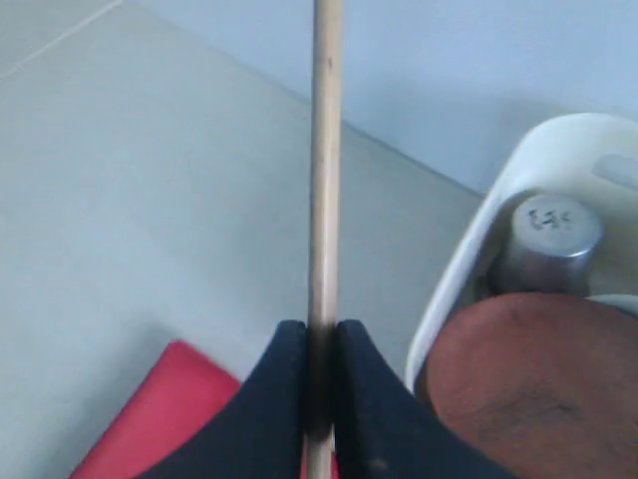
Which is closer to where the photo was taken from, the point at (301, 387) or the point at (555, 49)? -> The point at (301, 387).
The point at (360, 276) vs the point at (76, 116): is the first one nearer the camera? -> Yes.
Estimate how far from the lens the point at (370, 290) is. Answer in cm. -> 40.4 cm.
